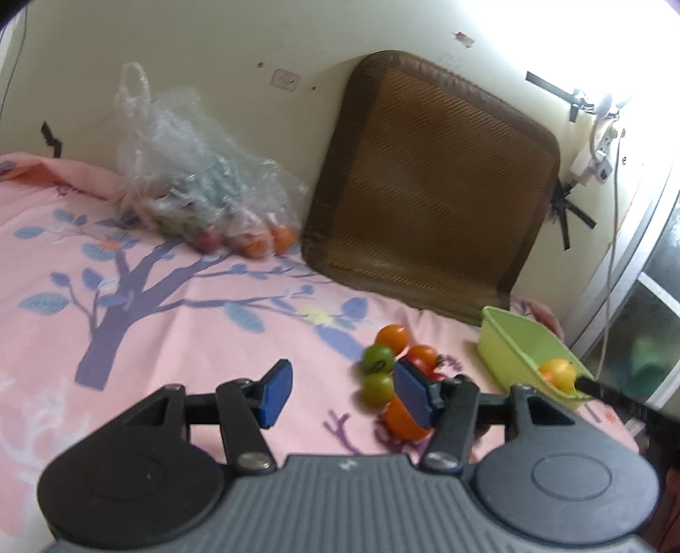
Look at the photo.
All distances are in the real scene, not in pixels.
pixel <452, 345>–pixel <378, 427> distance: 7.1 inches
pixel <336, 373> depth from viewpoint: 9.5 inches
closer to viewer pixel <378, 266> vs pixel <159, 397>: pixel <159, 397>
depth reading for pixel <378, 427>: 8.3 inches
